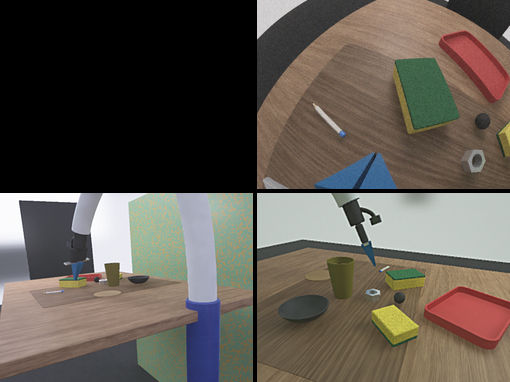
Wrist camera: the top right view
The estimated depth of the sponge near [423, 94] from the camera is 165mm.
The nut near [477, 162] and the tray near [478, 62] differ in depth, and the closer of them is the nut.
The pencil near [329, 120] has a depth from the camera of 178mm.
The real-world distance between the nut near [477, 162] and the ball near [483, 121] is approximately 73mm.
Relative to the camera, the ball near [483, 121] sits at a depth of 162mm.
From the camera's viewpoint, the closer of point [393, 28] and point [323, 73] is point [323, 73].
